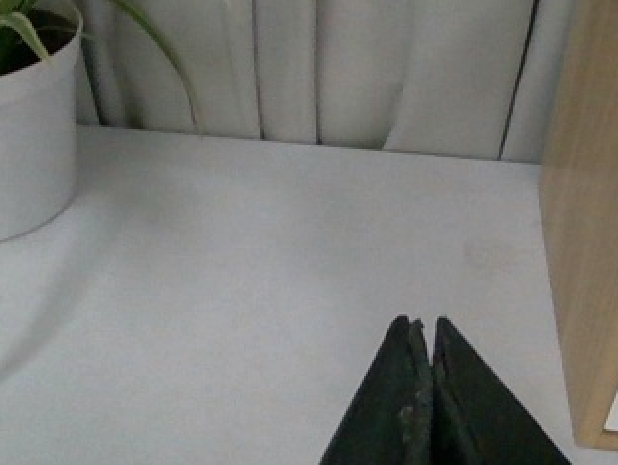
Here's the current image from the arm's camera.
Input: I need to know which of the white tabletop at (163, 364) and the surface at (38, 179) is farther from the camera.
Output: the surface at (38, 179)
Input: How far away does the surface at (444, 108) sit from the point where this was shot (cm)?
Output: about 63.5 cm
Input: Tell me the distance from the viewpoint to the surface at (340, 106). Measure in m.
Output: about 0.663 m
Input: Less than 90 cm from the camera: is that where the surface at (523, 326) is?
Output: yep
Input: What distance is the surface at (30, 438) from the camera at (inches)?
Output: about 17.2 in
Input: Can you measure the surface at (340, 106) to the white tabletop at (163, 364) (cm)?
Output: about 28.2 cm
